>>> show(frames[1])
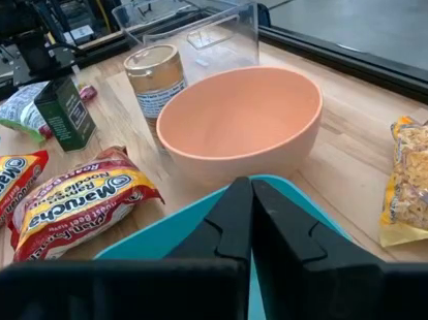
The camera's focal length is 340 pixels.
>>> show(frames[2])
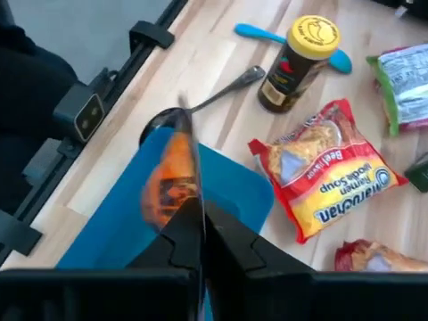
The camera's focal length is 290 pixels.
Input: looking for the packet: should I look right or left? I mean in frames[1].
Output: Left.
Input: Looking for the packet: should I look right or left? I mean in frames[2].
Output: Right.
